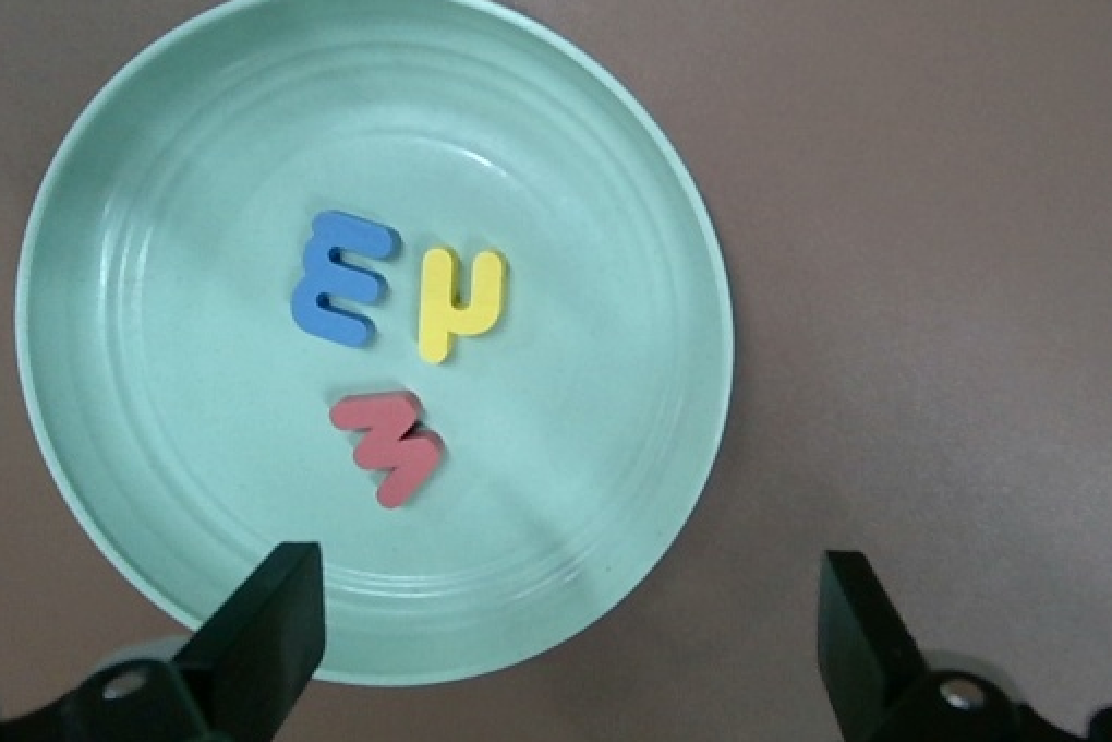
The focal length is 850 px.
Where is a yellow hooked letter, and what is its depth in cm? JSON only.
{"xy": [458, 306], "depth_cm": 25.1}
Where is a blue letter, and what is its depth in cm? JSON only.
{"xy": [343, 276], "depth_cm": 24.7}
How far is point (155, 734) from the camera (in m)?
0.096
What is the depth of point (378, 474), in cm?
26.1
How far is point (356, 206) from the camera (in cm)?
25.2
